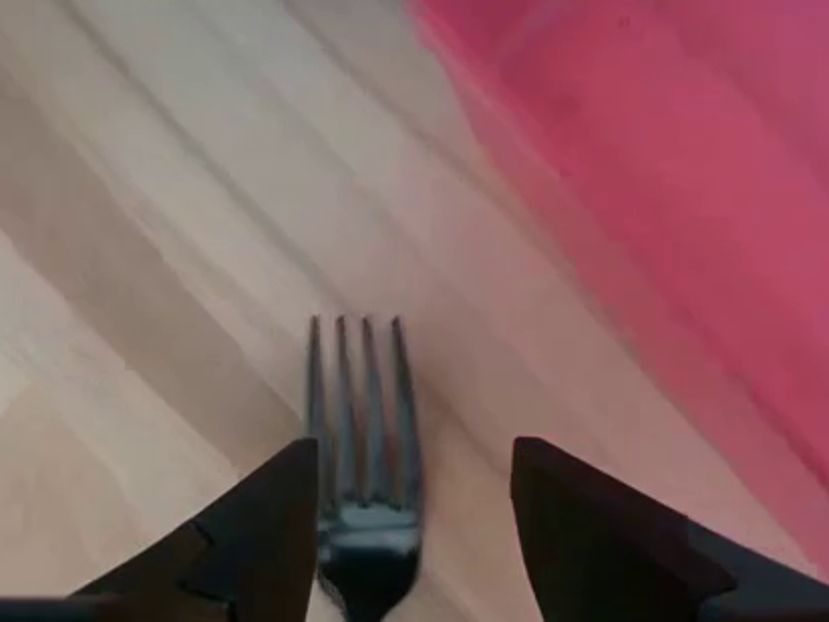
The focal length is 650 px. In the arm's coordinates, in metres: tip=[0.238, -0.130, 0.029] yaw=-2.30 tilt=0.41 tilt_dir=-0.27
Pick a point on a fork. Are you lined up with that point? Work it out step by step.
Fork: pixel (369, 508)
Where the gripper would land: (441, 436)
Gap right in the image: about -0.016 m
Gap up in the image: about -0.015 m
Image right, in the arm's axes = (cos(yaw), sin(yaw)) = (cos(-2.30), sin(-2.30)) = (-0.666, -0.746)
Image up, in the arm's axes = (-sin(yaw), cos(yaw)) = (0.746, -0.666)
Move = gap right * image right + gap up * image up = -0.016 * (-0.666, -0.746) + (-0.015) * (0.746, -0.666) = (-0.001, 0.022) m
Goal = tip + move = (0.238, -0.130) + (-0.001, 0.022) = (0.237, -0.108) m
Length of the move = sqrt((-0.001)^2 + 0.022^2) = 0.022 m
Lined up (within 0.02 m)? 0.022 >= 0.02, so no
